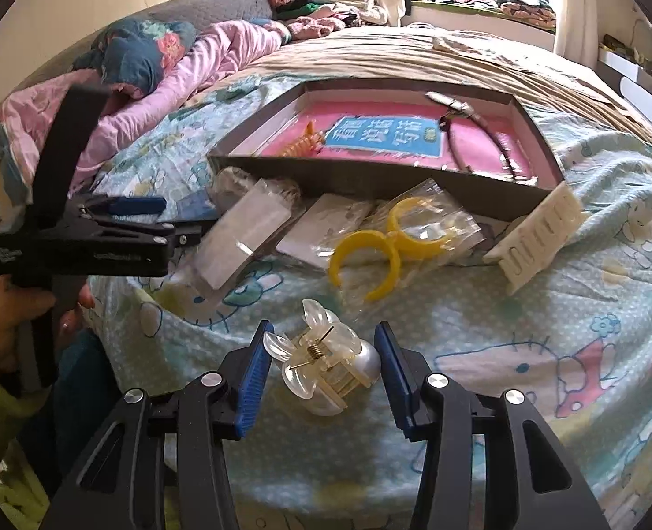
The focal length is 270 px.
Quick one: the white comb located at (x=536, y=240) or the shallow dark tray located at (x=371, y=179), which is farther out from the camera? The shallow dark tray sits farther back.
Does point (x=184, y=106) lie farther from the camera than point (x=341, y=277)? Yes.
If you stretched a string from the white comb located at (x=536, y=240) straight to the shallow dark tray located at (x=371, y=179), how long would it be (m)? Just about 0.113m.
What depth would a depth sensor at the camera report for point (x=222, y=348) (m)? The camera is 0.137m from point (x=222, y=348).
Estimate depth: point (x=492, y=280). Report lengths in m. It's roughly 0.138m from the lens.
